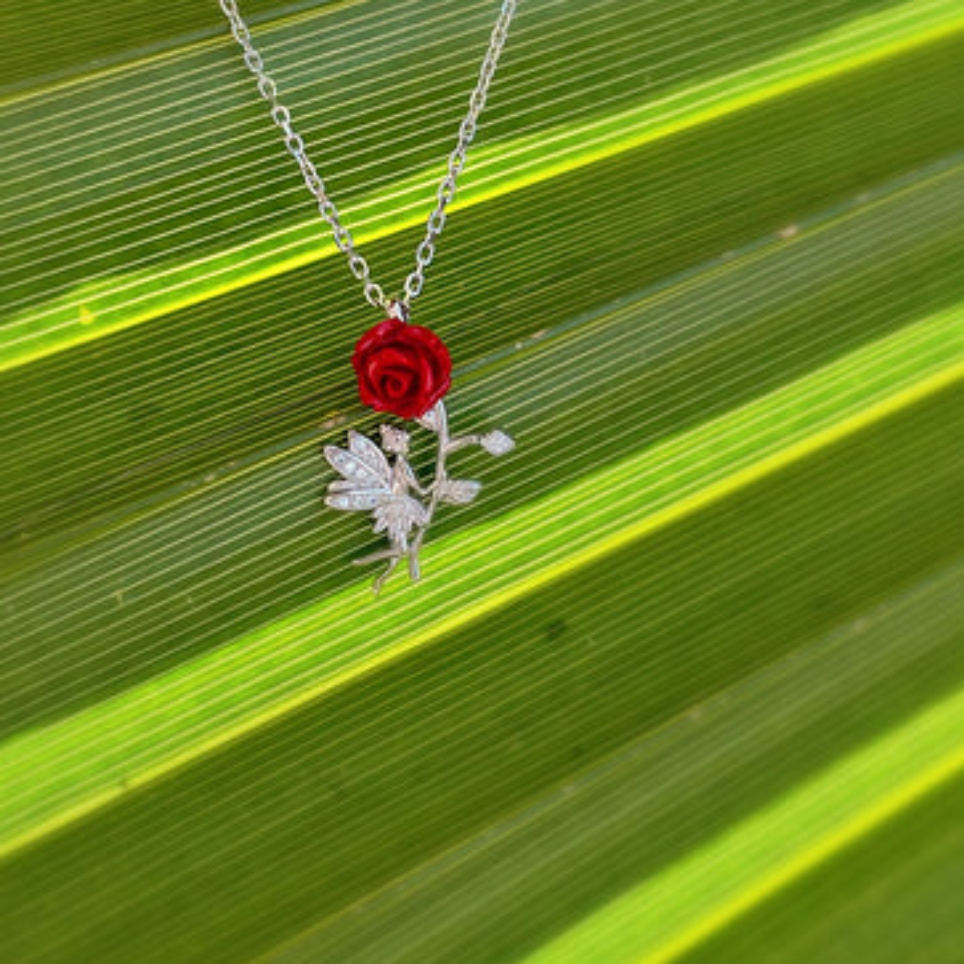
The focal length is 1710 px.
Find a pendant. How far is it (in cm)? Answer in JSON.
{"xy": [386, 460], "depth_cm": 17.0}
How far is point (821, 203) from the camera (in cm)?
19.4
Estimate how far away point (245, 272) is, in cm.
17.3
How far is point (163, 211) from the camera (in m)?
0.171
